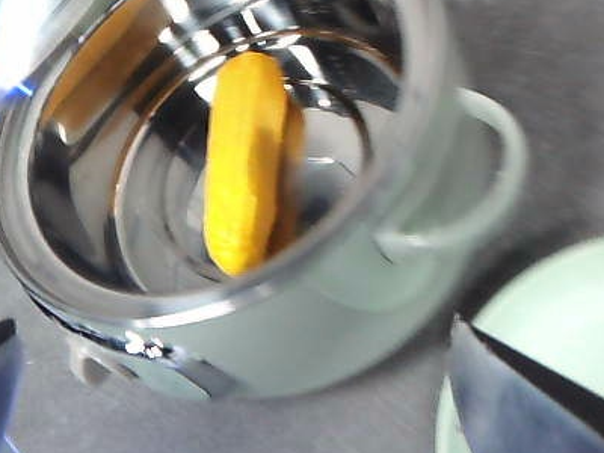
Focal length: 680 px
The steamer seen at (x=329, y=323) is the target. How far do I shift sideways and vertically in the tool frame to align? You'd move 1.6 inches right and 3.2 inches down.
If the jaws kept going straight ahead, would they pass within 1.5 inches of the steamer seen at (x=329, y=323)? No
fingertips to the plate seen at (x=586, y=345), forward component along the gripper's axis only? 6.4 inches ahead.
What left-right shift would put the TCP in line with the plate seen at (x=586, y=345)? Should be 6.6 inches right.
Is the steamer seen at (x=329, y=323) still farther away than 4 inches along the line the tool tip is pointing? Yes
